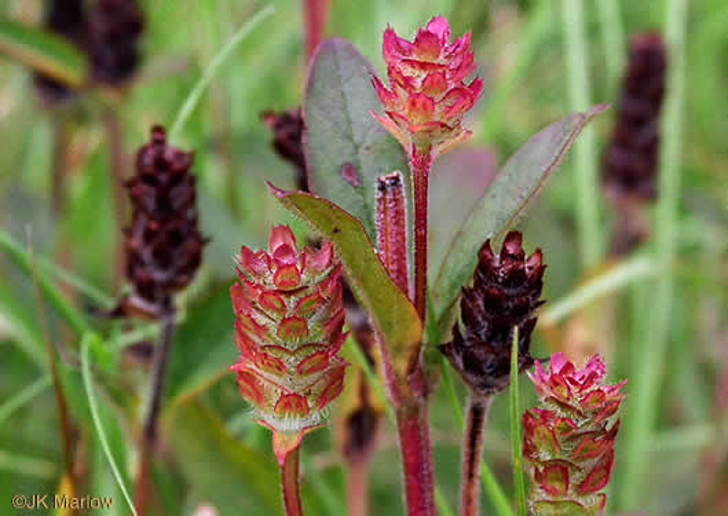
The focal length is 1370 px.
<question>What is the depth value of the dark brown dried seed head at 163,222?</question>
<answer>About 0.224m.</answer>
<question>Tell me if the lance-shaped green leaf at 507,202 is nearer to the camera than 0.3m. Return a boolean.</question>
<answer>True</answer>
